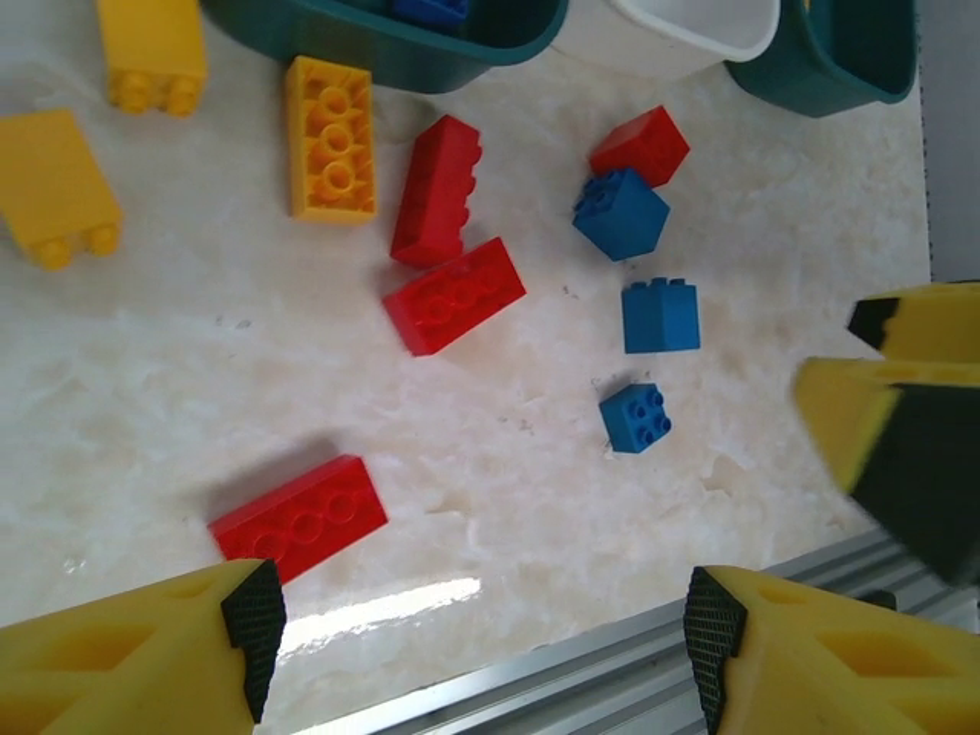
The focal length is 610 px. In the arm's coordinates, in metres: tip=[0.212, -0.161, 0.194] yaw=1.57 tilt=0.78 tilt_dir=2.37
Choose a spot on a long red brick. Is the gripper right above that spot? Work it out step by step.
Long red brick: pixel (299, 516)
Where the gripper would land: (229, 482)
Error right in the image ≈ 0.022 m
Error up in the image ≈ -0.012 m
Image right, in the arm's axes = (cos(yaw), sin(yaw)) = (cos(1.57), sin(1.57)) = (0.001, 1.000)
Image up, in the arm's axes = (-sin(yaw), cos(yaw)) = (-1.000, 0.001)
Move = error right · image right + error up · image up = 0.022 · (0.001, 1.000) + (-0.012) · (-1.000, 0.001) = (0.012, 0.022) m
Goal = tip + move = (0.212, -0.161) + (0.012, 0.022) = (0.224, -0.139) m
Length of the move = √(0.012² + 0.022²) = 0.025 m
Lined up (within 0.02 m)? 0.025 ≥ 0.02, so no
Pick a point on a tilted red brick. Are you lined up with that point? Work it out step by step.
Tilted red brick: pixel (432, 187)
Where the gripper would land: (229, 482)
Error right in the image ≈ 0.073 m
Error up in the image ≈ 0.128 m
Image right, in the arm's axes = (cos(yaw), sin(yaw)) = (cos(1.57), sin(1.57)) = (0.001, 1.000)
Image up, in the arm's axes = (-sin(yaw), cos(yaw)) = (-1.000, 0.001)
Move = error right · image right + error up · image up = 0.073 · (0.001, 1.000) + 0.128 · (-1.000, 0.001) = (-0.128, 0.073) m
Goal = tip + move = (0.212, -0.161) + (-0.128, 0.073) = (0.084, -0.088) m
Length of the move = √((-0.128)² + 0.073²) = 0.147 m
Lined up (within 0.02 m)? 0.147 ≥ 0.02, so no
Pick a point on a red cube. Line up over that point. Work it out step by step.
Red cube: pixel (642, 146)
Where the gripper would land: (229, 482)
Error right in the image ≈ 0.193 m
Error up in the image ≈ 0.174 m
Image right, in the arm's axes = (cos(yaw), sin(yaw)) = (cos(1.57), sin(1.57)) = (0.001, 1.000)
Image up, in the arm's axes = (-sin(yaw), cos(yaw)) = (-1.000, 0.001)
Move = error right · image right + error up · image up = 0.193 · (0.001, 1.000) + 0.174 · (-1.000, 0.001) = (-0.174, 0.193) m
Goal = tip + move = (0.212, -0.161) + (-0.174, 0.193) = (0.038, 0.032) m
Length of the move = √((-0.174)² + 0.193²) = 0.260 m
Lined up to begin with (within 0.02 m)? 0.260 ≥ 0.02, so no
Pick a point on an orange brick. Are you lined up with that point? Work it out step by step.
Orange brick: pixel (333, 138)
Where the gripper would land: (229, 482)
Error right in the image ≈ 0.032 m
Error up in the image ≈ 0.146 m
Image right, in the arm's axes = (cos(yaw), sin(yaw)) = (cos(1.57), sin(1.57)) = (0.001, 1.000)
Image up, in the arm's axes = (-sin(yaw), cos(yaw)) = (-1.000, 0.001)
Move = error right · image right + error up · image up = 0.032 · (0.001, 1.000) + 0.146 · (-1.000, 0.001) = (-0.146, 0.032) m
Goal = tip + move = (0.212, -0.161) + (-0.146, 0.032) = (0.066, -0.129) m
Length of the move = √((-0.146)² + 0.032²) = 0.149 m
Lined up (within 0.02 m)? 0.149 ≥ 0.02, so no
